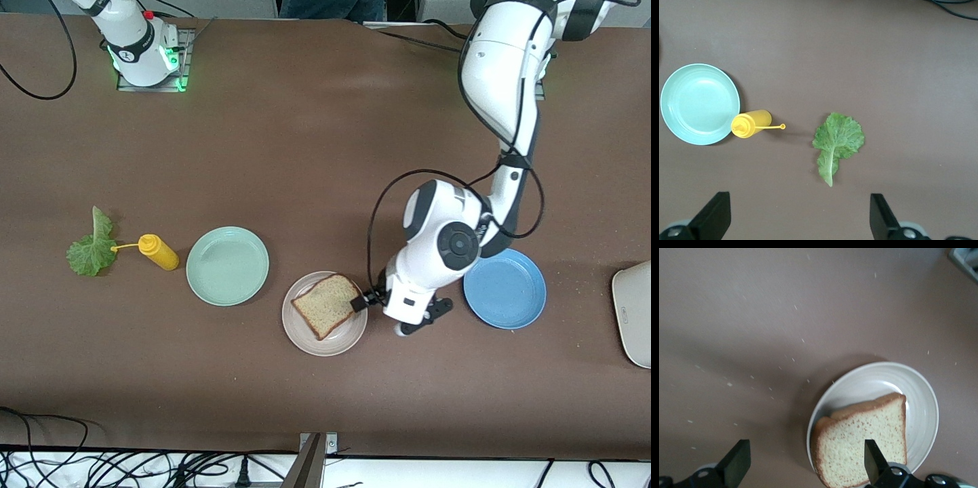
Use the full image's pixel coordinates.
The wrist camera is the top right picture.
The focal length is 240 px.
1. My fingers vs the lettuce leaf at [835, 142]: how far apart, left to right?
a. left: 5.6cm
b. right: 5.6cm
b
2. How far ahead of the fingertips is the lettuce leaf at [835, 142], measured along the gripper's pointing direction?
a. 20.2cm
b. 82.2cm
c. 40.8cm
c
